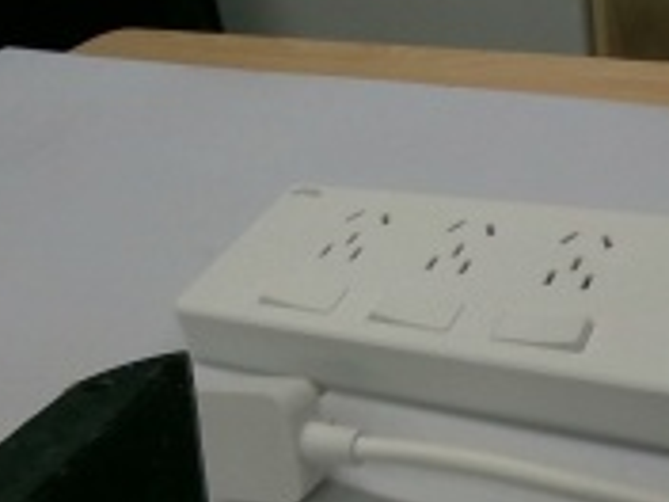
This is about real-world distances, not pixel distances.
Q: So how far is the spot at x=632, y=317 from the spot at x=241, y=374?
A: roughly 142 millimetres
Q: Okay, the spot at x=115, y=165 versus the power strip at x=503, y=317: which one's closer to the camera? (Use n/a if it's out of view.)
A: the power strip at x=503, y=317
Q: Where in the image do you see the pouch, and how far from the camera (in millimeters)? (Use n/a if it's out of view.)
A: n/a
